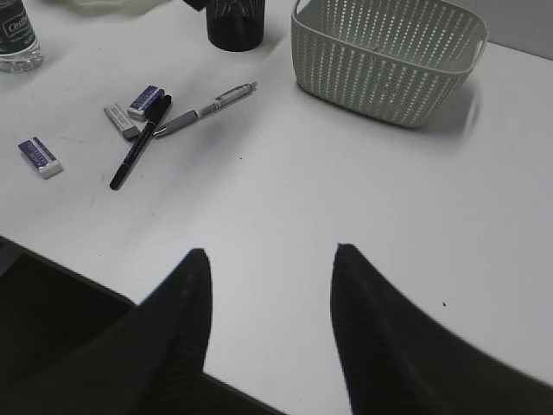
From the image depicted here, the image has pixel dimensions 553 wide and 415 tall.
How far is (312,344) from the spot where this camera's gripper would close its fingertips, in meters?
0.229

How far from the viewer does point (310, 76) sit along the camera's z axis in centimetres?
48.8

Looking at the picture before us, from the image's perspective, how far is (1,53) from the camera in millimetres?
473

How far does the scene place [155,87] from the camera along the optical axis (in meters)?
0.485

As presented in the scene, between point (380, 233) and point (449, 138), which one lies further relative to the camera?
point (449, 138)

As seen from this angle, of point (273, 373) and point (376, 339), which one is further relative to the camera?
point (273, 373)

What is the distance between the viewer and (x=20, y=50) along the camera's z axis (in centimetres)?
48.1

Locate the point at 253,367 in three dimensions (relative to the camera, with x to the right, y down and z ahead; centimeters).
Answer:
(-1.9, 13.0, 31.7)

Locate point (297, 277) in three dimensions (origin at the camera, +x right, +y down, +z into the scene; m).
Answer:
(0.016, 0.073, 0.363)

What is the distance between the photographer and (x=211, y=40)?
56.8 centimetres

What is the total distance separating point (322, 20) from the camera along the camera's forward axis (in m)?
0.547

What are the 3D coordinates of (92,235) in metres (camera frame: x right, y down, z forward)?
(-0.165, 0.038, 0.376)

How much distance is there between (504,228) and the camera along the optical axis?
410 mm

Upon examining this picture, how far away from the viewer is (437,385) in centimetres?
6.1

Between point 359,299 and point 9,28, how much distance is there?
1.707 feet

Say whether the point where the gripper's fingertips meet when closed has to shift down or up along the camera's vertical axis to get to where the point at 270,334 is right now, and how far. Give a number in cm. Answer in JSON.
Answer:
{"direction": "down", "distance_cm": 8.6}

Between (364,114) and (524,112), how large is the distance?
0.199m

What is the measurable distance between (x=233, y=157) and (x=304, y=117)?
104 millimetres

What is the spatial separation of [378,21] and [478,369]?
0.549 meters

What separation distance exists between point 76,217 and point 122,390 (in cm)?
36.5

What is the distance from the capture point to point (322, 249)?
38.1cm

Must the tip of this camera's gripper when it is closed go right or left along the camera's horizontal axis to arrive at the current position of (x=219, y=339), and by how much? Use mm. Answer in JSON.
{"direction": "left", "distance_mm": 44}

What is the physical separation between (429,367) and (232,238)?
32.3 cm

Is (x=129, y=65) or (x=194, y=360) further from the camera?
(x=129, y=65)

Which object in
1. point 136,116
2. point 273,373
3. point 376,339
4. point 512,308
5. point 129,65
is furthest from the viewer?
point 129,65

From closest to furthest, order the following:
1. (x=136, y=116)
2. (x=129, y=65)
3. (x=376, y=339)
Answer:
(x=376, y=339) < (x=136, y=116) < (x=129, y=65)

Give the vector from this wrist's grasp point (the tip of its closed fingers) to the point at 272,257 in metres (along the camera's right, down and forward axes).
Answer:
(-0.004, 0.032, 0.252)
